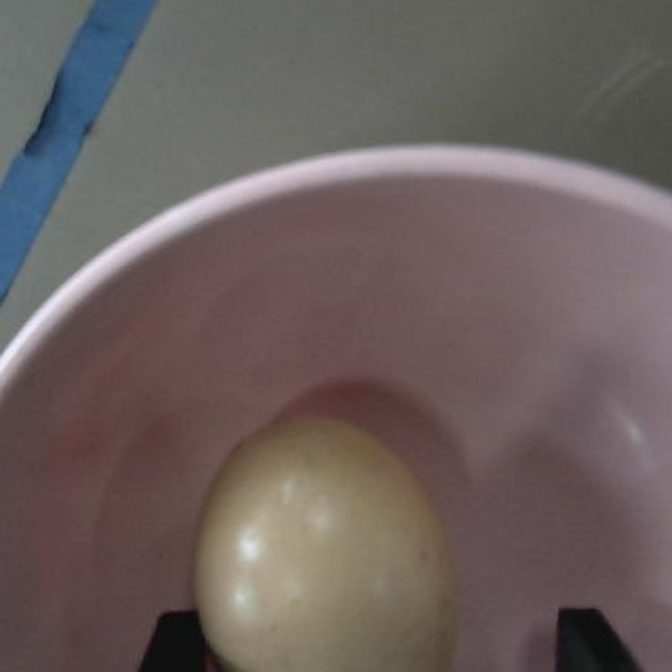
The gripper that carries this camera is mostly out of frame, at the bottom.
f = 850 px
the pink bowl seen at [638, 364] distance from fingertips	2.9 inches.
